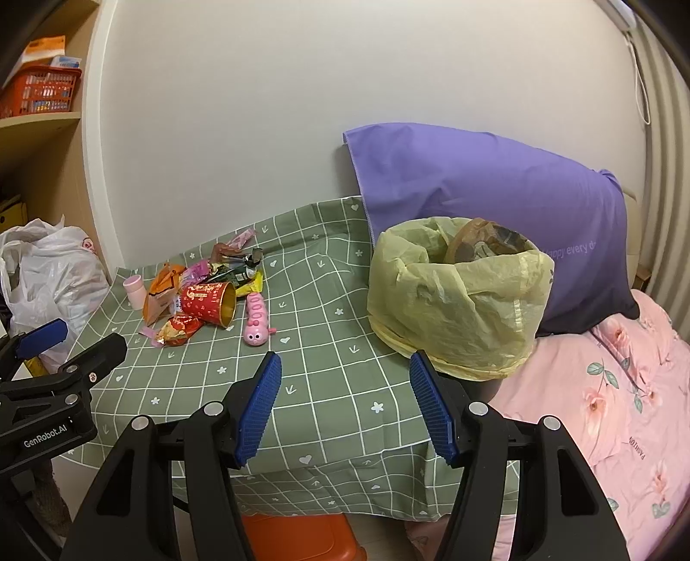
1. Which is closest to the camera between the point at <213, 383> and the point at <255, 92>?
point at <213, 383>
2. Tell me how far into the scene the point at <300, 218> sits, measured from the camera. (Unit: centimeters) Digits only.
51.5
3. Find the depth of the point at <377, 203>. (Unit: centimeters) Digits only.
47.3
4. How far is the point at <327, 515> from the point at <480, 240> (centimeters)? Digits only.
60.0
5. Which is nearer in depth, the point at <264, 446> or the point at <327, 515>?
point at <264, 446>
